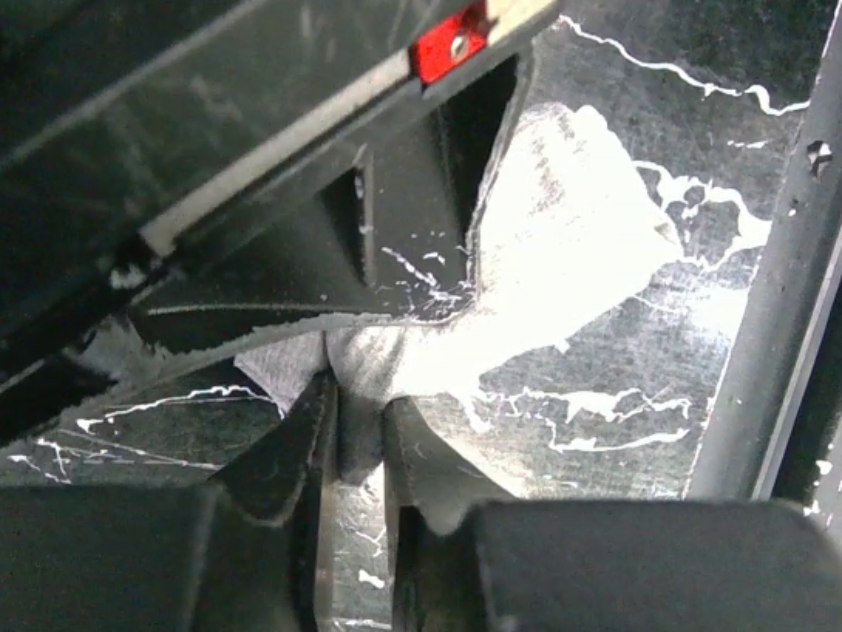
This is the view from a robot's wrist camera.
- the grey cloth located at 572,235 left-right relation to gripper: right
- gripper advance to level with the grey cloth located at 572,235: 1.1 cm
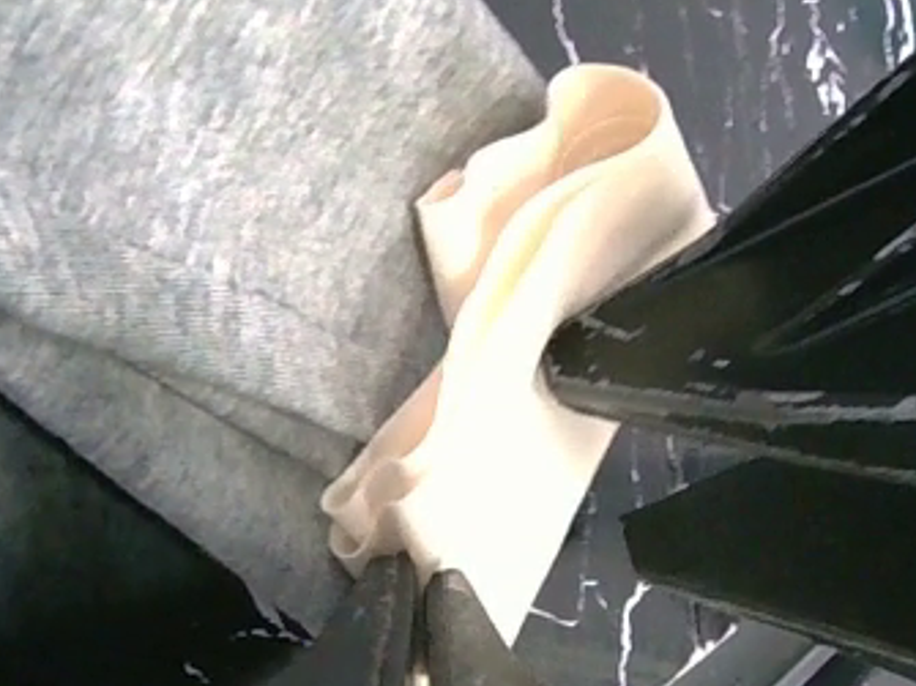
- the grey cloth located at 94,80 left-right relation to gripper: left
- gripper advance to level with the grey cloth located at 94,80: 1.1 cm
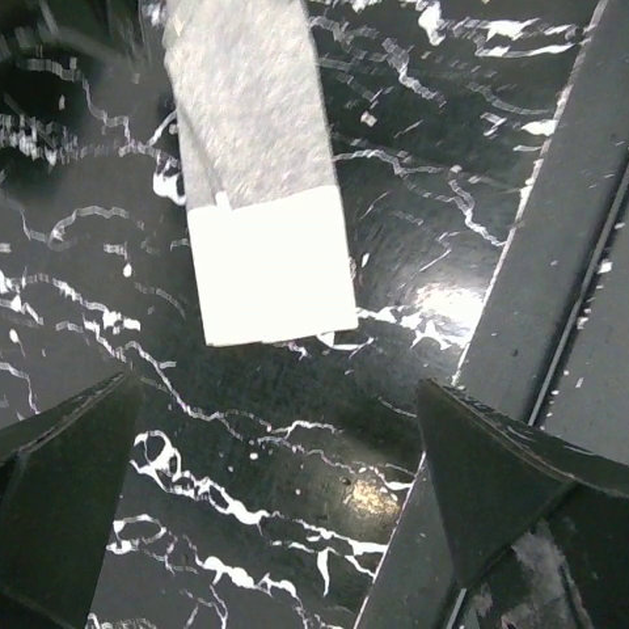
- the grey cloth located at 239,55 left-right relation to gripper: left
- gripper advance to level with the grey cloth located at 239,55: 20.9 cm
